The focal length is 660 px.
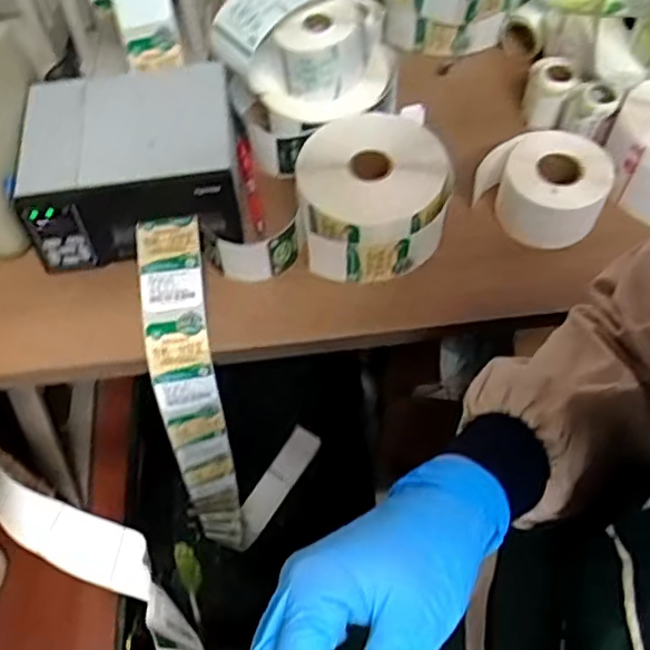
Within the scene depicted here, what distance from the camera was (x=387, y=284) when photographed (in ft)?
2.302

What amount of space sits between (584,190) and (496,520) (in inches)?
17.14

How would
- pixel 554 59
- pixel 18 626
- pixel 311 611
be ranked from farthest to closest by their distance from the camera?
pixel 18 626, pixel 554 59, pixel 311 611

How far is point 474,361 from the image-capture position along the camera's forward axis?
4.262 feet

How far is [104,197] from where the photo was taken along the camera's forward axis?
673 mm

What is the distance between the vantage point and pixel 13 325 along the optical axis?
2.237 feet

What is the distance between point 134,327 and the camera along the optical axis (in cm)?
68.4

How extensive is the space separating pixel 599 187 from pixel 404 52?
0.325m

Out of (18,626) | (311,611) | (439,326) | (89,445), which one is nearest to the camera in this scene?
(311,611)

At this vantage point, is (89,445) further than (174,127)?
Yes

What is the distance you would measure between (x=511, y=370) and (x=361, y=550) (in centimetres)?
15.7

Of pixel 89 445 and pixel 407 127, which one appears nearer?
pixel 407 127

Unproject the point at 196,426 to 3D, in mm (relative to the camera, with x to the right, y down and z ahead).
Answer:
(-147, 116, 742)

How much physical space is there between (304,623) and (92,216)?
541 mm

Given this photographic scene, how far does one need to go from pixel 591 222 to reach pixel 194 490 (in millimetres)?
576

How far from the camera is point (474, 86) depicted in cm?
84.3

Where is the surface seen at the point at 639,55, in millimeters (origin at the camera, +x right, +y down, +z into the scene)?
(319, -274, 709)

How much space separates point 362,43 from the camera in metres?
0.721

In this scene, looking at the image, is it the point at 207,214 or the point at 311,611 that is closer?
the point at 311,611

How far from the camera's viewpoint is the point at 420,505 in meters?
0.310

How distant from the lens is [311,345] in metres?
0.687

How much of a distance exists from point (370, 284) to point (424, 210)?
9.3 centimetres

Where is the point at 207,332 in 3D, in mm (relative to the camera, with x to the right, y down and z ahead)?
(-121, 8, 674)
